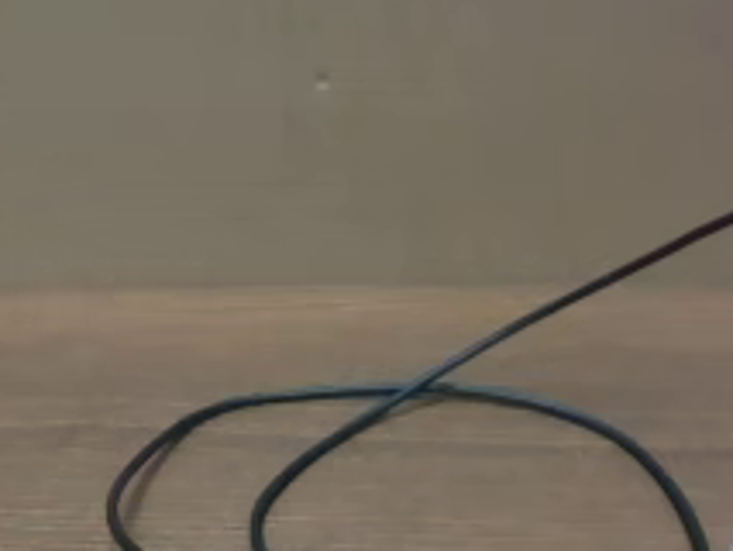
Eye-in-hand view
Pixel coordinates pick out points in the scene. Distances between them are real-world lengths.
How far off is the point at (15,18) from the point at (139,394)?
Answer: Roughly 21.6cm in a straight line.
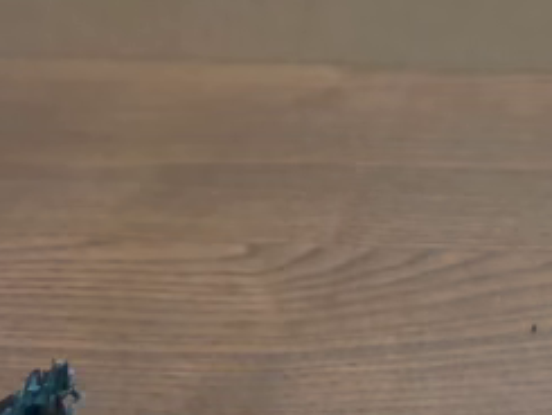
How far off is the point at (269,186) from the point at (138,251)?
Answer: Roughly 9.0cm in a straight line.
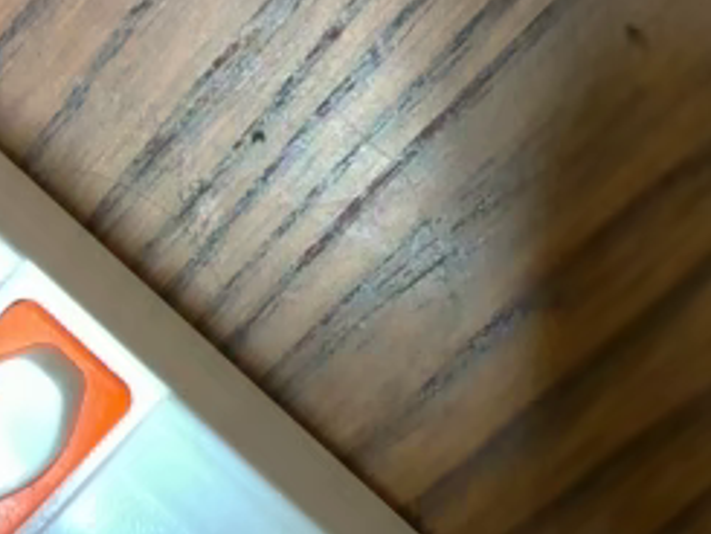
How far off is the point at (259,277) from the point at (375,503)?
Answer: Roughly 2.9cm in a straight line.
